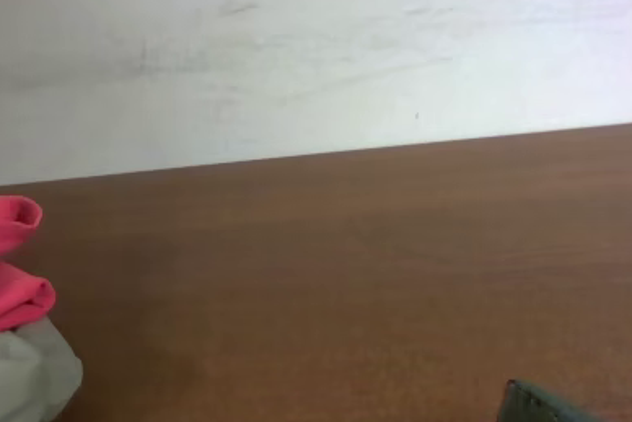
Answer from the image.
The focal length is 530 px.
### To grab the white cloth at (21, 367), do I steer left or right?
left

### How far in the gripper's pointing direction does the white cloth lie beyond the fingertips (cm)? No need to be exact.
about 12 cm

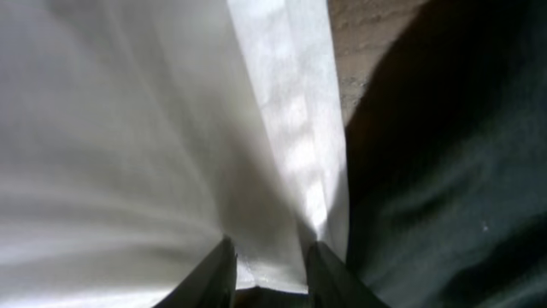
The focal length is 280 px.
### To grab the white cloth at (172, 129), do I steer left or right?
left

